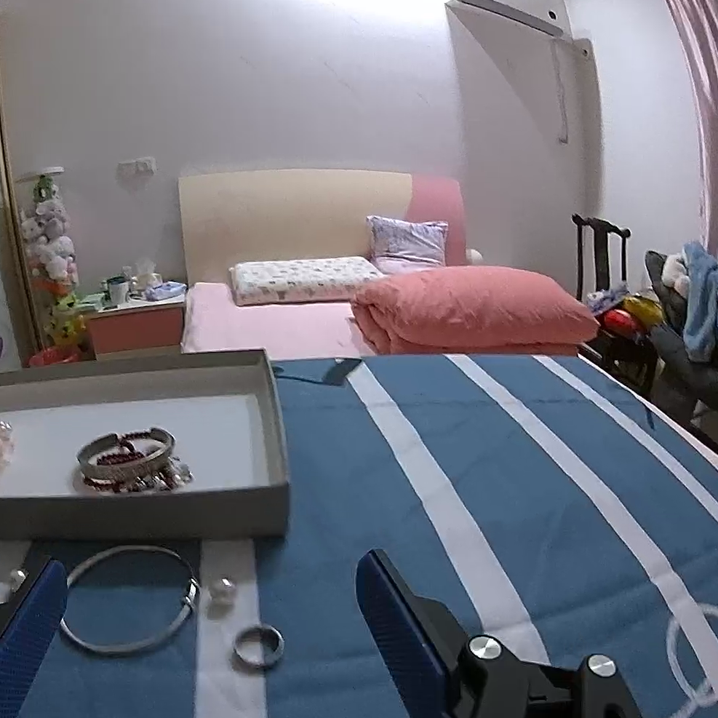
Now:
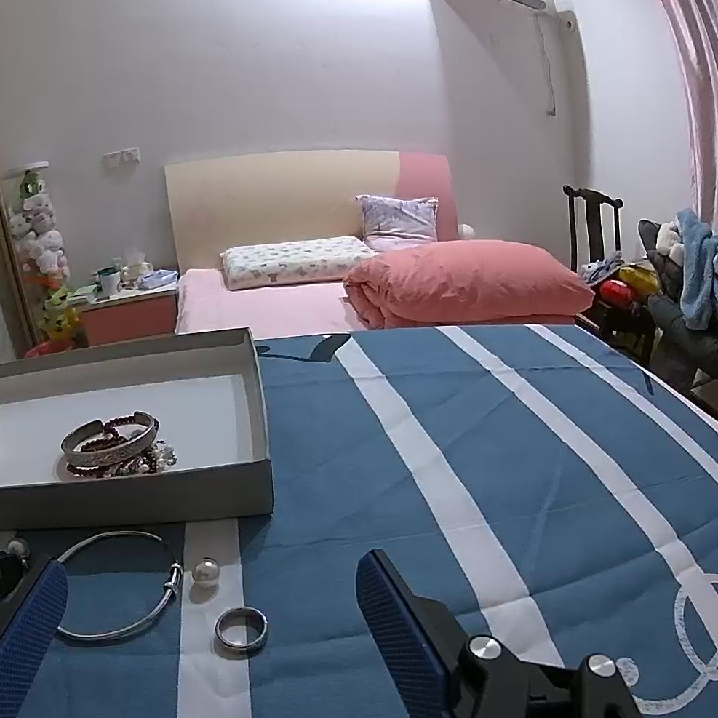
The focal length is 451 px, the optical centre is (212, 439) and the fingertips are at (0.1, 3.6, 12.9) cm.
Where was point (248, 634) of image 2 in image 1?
[264, 651]
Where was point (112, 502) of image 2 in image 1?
[129, 517]
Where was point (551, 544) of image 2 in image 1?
[552, 572]
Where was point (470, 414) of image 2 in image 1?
[478, 444]
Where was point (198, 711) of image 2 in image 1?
out of view
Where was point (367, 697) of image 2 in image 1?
[380, 714]
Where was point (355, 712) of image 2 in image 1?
out of view
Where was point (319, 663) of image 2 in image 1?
[334, 680]
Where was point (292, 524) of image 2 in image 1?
[306, 545]
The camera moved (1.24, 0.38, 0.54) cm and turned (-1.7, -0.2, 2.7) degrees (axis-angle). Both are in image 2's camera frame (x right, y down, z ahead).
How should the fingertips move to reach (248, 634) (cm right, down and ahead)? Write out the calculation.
Match in image 1: (264, 651)
Lens distortion: too large to triangulate
Estimated depth ≈ 17.4 cm
Right of the camera ≈ 1.5 cm
Down from the camera ≈ 8.1 cm
Offset = (right, down, depth) − fingertips = (1.5, 8.1, 17.4) − (0.1, 3.6, 12.9) = (1.4, 4.5, 4.5) cm
Would the fingertips close on that exact spot? no
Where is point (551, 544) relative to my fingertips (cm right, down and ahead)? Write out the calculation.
Match in image 1: (552, 572)
Lens distortion: too large to triangulate
Estimated depth ≈ 17.7 cm
Right of the camera ≈ 17.3 cm
Down from the camera ≈ 5.3 cm
Offset = (right, down, depth) − fingertips = (17.3, 5.3, 17.7) − (0.1, 3.6, 12.9) = (17.2, 1.7, 4.8) cm
Would the fingertips close on that exact spot? no
